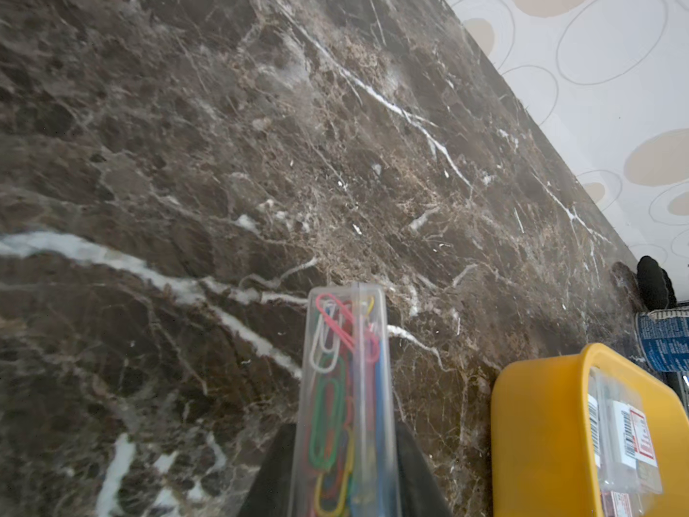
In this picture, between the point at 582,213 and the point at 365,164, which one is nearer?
the point at 365,164

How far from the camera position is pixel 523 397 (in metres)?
0.211

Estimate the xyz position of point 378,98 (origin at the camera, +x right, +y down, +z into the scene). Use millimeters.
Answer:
(25, -111, 242)

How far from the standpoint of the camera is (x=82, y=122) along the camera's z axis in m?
0.123

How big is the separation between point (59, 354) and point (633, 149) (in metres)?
0.683

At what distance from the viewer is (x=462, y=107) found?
325 mm

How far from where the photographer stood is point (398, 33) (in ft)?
0.931

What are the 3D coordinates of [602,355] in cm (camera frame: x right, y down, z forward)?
(17.0, 6.0, 21.7)

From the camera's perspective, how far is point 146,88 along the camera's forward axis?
0.141 metres

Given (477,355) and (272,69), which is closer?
(272,69)

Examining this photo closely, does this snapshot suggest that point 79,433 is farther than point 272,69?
No

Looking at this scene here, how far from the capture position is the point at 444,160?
27.8 centimetres

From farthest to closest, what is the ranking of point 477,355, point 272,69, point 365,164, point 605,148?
point 605,148
point 477,355
point 365,164
point 272,69

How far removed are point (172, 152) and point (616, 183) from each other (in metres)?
0.671

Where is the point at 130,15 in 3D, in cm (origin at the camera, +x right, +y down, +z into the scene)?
(-9.6, -10.2, 14.4)

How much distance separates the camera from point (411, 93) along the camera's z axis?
273 millimetres

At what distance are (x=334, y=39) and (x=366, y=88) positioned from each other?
38 mm

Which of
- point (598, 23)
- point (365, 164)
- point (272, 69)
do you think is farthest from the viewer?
point (598, 23)

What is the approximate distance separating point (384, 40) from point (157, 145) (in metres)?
0.211

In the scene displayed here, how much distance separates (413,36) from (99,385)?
0.334 m

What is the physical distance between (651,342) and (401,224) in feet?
1.652

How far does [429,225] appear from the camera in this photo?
242mm

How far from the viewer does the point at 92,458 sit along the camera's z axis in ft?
0.338
